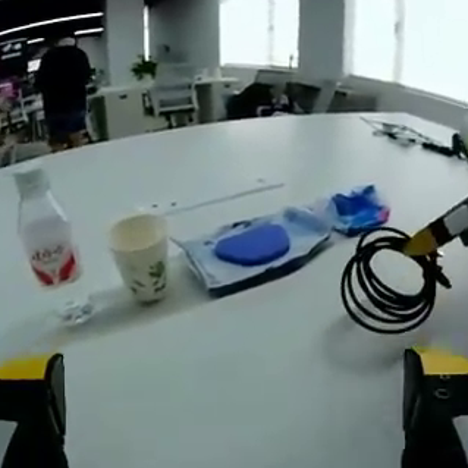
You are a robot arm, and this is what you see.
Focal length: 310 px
If the arm is centered on the blue-pad packet near (308, 232) and needs to be centered on the cup, does it move left or right in the camera view? left
In a 1x2 grid whose cells are indexed by decreasing x, which cell contains the cup, column 0 or column 1? column 1
If the image were rotated 180 degrees, which side would the blue-pad packet near (308, 232) be on, right or left? left
